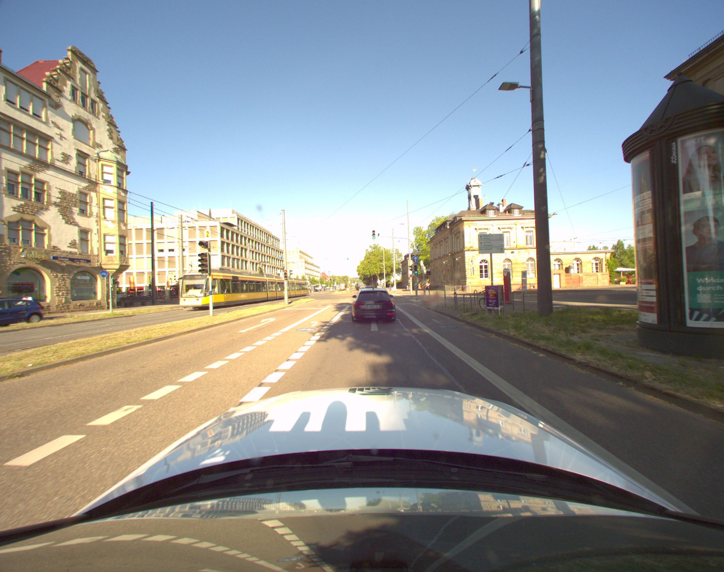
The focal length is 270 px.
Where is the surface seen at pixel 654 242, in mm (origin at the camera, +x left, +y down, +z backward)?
(-5608, -811, -5294)

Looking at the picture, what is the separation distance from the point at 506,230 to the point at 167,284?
73370 mm

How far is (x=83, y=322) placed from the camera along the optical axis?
47.3 ft

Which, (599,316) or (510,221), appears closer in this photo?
(599,316)

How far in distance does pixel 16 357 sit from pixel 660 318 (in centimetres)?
1347

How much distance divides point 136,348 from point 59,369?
1792 millimetres

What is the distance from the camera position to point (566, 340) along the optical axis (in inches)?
238

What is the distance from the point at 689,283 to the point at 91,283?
3970 centimetres

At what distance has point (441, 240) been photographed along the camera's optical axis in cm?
4817

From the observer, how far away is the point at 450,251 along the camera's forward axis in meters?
43.7

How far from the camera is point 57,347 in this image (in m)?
6.92

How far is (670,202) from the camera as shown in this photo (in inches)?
197

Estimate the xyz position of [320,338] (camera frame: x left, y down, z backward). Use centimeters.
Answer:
(138, 157, -795)

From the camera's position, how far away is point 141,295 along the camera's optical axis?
229ft

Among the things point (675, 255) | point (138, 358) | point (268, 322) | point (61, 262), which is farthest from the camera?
point (61, 262)

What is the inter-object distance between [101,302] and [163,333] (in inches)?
1078

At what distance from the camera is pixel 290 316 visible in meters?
14.4

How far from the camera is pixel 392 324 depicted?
1062 cm

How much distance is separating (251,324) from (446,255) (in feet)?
127

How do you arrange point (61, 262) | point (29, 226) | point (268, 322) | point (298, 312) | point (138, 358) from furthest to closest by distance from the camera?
point (61, 262) > point (29, 226) > point (298, 312) > point (268, 322) > point (138, 358)

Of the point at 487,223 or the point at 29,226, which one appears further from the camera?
the point at 487,223

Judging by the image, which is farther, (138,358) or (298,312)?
(298,312)

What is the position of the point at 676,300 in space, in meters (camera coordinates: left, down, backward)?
(-5.75, 0.29, -5.03)
